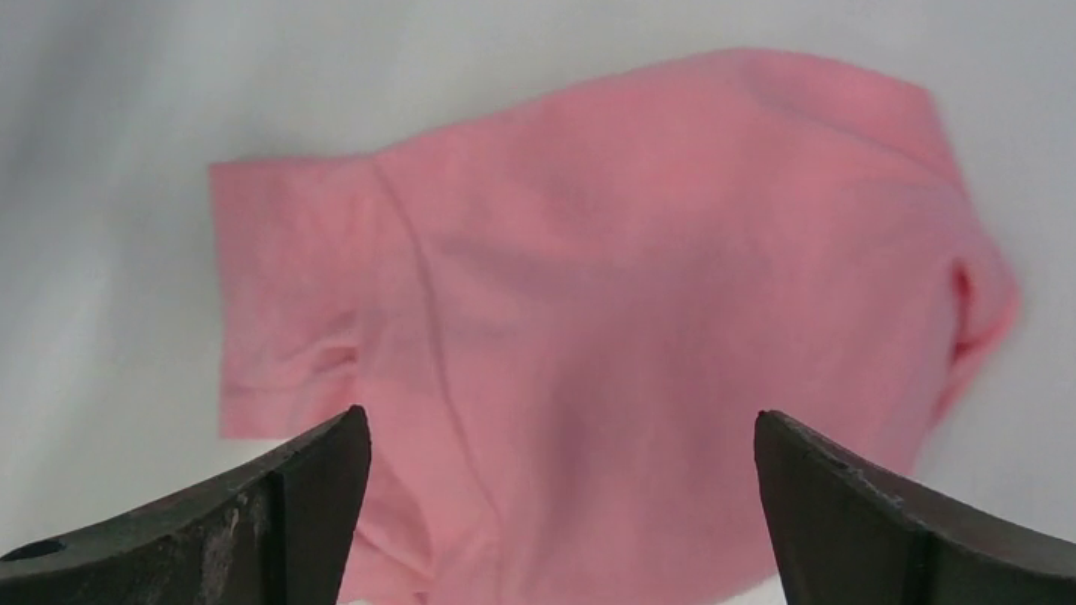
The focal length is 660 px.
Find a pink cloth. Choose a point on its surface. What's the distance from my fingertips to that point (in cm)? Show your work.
Where the fingertips would meet: pixel (561, 425), depth ≈ 14.9 cm
Pink cloth: pixel (664, 254), depth ≈ 28.5 cm
Ahead = object depth - fingertip depth = 28.5 - 14.9 = 13.6 cm
Right of the fingertips ≈ 4.1 cm
Down from the fingertips ≈ -5.6 cm
Total distance = sqrt(ahead^2 + right^2 + down^2) = sqrt(13.6^2 + 4.1^2 + (-5.6)^2) = 15.3 cm
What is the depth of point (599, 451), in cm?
25.2
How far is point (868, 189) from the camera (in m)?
0.272
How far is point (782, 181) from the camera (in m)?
0.279
